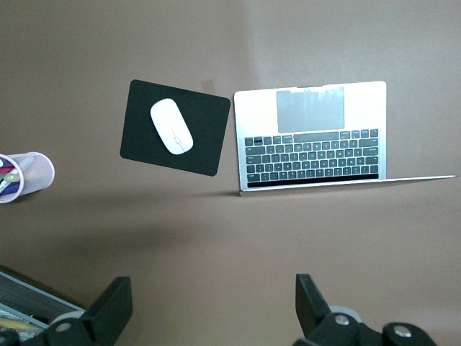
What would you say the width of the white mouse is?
The white mouse measures 5.6 centimetres across.

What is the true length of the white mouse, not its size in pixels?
At its longest, the white mouse measures roughly 11.2 centimetres.

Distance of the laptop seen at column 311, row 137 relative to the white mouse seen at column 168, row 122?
The distance from the white mouse seen at column 168, row 122 to the laptop seen at column 311, row 137 is 28.6 centimetres.

